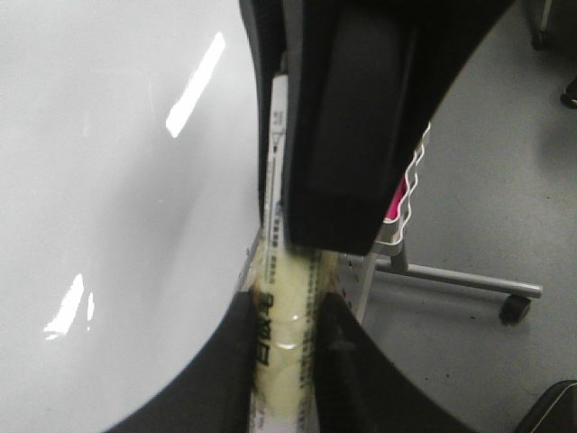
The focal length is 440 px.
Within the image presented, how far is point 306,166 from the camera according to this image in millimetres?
80

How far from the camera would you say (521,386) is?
2.975 feet

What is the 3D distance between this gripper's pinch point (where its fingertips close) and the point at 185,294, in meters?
0.141

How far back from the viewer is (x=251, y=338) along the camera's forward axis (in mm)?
89

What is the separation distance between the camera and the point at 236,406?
68 mm

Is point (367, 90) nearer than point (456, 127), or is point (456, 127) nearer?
point (367, 90)

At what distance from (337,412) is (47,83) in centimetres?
28.9

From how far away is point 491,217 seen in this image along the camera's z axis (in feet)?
3.575

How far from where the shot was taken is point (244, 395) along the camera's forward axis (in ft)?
0.249

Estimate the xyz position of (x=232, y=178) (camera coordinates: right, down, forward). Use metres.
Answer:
(-0.035, -0.012, 0.271)

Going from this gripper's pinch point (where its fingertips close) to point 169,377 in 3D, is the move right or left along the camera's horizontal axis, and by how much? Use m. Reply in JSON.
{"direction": "left", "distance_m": 0.060}

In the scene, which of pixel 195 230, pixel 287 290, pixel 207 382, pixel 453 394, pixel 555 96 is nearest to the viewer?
pixel 207 382

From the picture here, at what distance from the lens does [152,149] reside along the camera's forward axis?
10.96 inches

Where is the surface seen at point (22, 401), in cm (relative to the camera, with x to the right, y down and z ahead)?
(-13.4, 10.2, 22.4)

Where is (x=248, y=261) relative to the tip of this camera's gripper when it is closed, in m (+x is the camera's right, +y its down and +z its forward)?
(-0.022, 0.002, 0.128)

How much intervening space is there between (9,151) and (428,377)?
36.15 inches

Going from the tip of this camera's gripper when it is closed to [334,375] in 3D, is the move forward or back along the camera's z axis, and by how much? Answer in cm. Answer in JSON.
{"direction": "back", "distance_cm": 3.4}

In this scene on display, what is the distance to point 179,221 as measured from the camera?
263mm

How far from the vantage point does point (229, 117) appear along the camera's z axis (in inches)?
11.27

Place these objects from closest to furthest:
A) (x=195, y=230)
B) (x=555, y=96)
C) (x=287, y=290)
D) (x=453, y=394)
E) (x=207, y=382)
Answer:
(x=207, y=382)
(x=287, y=290)
(x=195, y=230)
(x=453, y=394)
(x=555, y=96)

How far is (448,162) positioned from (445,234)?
0.707ft

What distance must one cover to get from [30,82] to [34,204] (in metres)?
0.081

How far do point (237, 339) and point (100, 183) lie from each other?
0.214 m

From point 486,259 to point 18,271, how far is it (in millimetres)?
1003

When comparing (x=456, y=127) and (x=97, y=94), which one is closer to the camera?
(x=97, y=94)

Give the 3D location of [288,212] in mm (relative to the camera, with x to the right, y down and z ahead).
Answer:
(0, 3, 86)

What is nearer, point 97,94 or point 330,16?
point 330,16
